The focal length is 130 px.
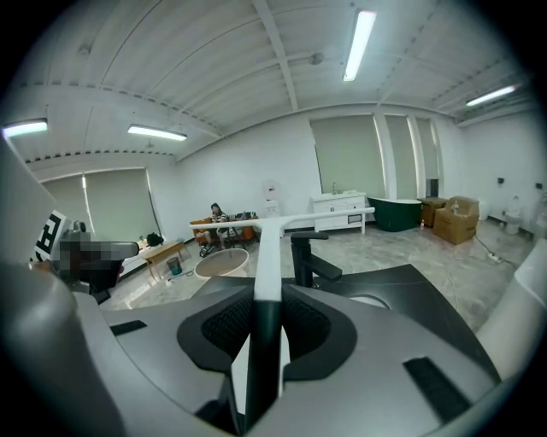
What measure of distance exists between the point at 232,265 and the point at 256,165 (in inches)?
90.26

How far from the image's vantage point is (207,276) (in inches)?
53.32

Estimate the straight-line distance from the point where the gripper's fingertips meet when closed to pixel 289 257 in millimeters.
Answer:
1980

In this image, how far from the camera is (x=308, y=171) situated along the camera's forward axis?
2607 millimetres

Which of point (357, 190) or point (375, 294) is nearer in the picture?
point (375, 294)

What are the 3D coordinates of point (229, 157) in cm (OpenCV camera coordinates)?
(-104.1, -164.6, 298.2)

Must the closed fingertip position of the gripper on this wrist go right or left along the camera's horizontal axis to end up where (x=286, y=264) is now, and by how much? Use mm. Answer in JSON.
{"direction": "right", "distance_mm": 243}

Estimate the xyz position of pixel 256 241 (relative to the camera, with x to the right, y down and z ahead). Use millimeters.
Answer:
(-309, 446, 2862)

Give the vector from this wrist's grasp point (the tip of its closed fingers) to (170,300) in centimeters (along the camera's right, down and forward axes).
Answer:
(-132.2, 98.3, 119.1)

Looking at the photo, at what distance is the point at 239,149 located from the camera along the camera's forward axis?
2.865 m

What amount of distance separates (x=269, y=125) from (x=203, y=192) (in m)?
2.490

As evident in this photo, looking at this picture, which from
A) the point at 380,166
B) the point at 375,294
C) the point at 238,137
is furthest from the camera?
the point at 238,137

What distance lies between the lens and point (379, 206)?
6.368ft

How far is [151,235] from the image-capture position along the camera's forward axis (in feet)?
8.619

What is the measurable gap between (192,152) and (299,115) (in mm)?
2941

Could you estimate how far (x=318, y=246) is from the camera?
83.65 inches

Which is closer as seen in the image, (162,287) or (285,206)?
(162,287)

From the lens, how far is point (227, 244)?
285.1 centimetres

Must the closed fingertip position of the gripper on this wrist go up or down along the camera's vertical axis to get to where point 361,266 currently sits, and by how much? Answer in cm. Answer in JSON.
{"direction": "down", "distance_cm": 50.4}

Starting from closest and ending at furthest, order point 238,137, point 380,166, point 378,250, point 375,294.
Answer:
point 375,294, point 378,250, point 380,166, point 238,137

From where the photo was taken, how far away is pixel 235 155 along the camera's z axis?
2933 millimetres

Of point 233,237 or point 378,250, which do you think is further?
point 233,237

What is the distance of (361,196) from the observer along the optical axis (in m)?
2.030

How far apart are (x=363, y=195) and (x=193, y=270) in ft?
10.872

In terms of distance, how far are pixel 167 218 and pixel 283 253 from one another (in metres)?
3.370

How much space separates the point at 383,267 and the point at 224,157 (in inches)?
151.06

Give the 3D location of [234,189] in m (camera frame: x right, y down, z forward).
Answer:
(-0.922, -0.830, 3.182)
